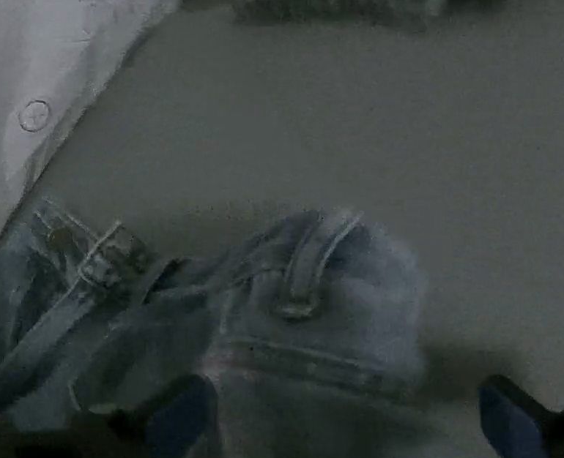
How much distance separates the camera from the spot at pixel [448, 59] (mm)? A rough figure will do. Answer: Approx. 245 mm.
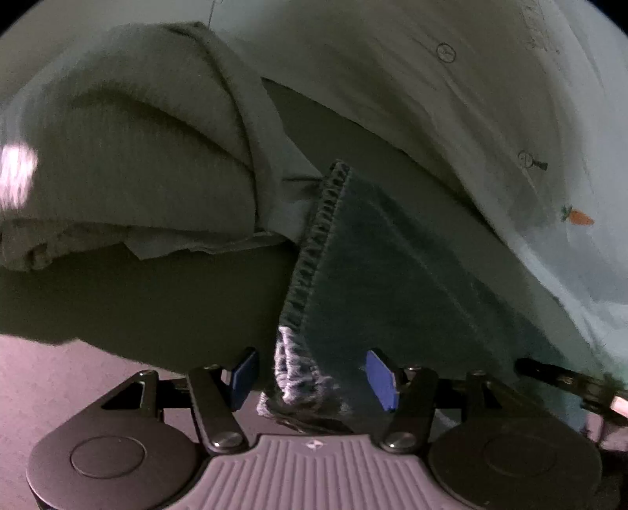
How much distance separates the camera from the spot at pixel [282, 467] (mm)? A rough figure will do. Answer: Approx. 51 mm.
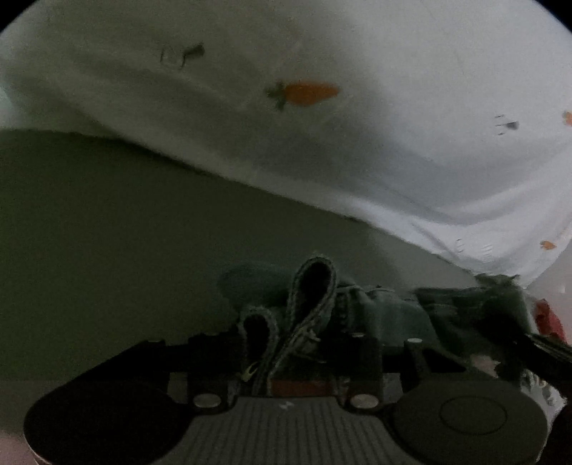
How much distance separates the camera from the spot at pixel [448, 136] (mm)? A rough figure will do. Answer: Approx. 309 mm.
